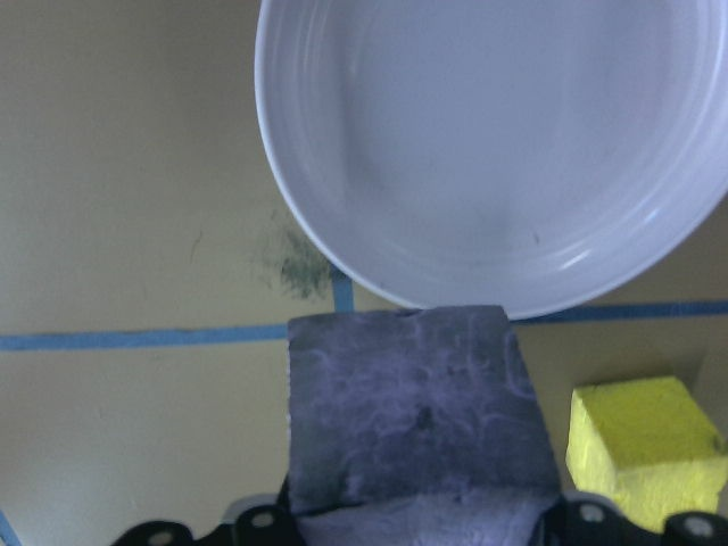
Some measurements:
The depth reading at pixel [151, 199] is 24 cm.
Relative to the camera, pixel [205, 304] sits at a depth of 27 cm.
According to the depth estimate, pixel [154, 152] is 23 cm from the camera.
